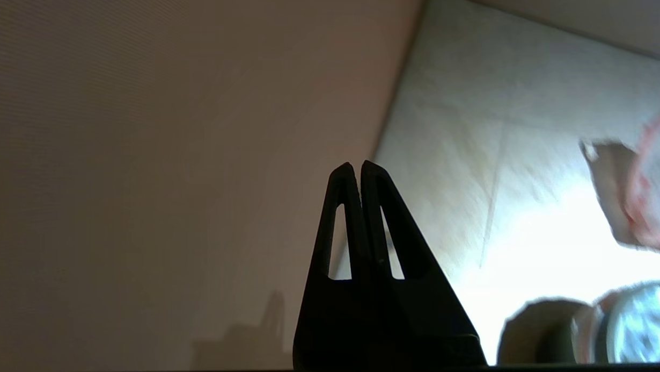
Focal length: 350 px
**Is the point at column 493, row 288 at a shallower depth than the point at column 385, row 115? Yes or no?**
Yes

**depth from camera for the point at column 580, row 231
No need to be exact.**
Its depth is about 32 inches.

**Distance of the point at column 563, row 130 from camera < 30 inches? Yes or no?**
No

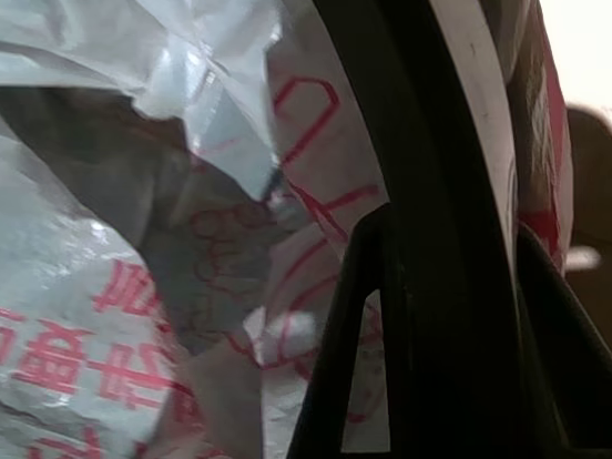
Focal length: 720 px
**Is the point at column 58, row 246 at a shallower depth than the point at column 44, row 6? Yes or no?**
Yes

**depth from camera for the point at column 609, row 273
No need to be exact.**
Its depth is about 16 inches.

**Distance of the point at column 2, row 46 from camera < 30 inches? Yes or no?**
Yes

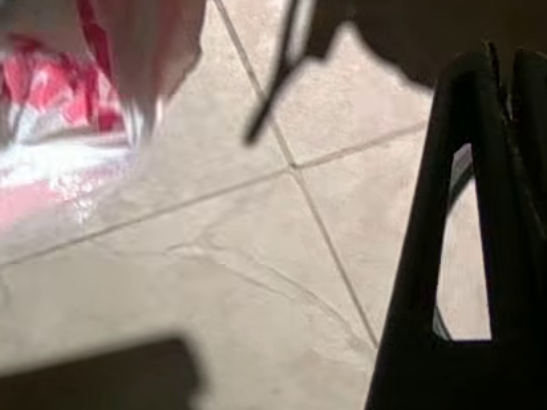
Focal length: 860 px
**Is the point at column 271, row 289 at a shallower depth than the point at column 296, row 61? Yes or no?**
No

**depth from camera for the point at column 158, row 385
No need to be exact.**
Its depth is about 23 inches.

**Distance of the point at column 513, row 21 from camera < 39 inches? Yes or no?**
Yes

